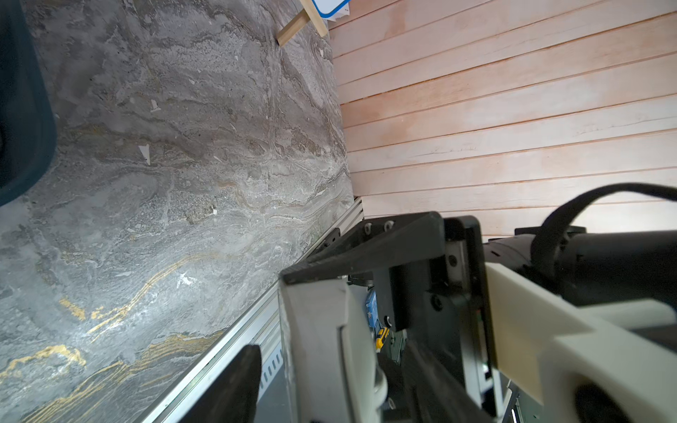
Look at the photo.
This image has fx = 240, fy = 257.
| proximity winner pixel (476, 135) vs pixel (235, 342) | pixel (235, 342) |
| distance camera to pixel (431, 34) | 589 millimeters |
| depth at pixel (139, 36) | 234 millimeters |
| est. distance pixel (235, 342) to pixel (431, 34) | 744 millimeters |
